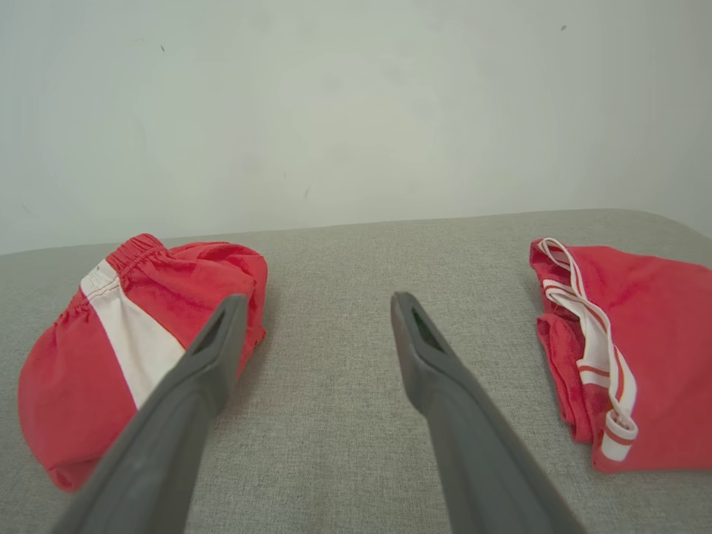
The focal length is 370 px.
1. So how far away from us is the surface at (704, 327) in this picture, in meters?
The distance from the camera to the surface at (704, 327) is 0.217 m.
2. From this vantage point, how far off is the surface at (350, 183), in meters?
The surface at (350, 183) lies at roughly 0.636 m from the camera.
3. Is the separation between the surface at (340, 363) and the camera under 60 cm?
Yes
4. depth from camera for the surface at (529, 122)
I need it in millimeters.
The camera sees the surface at (529, 122) at a depth of 576 mm.
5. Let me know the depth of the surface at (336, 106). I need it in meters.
The camera is separated from the surface at (336, 106) by 0.580 m.
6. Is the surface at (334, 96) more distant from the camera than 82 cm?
No
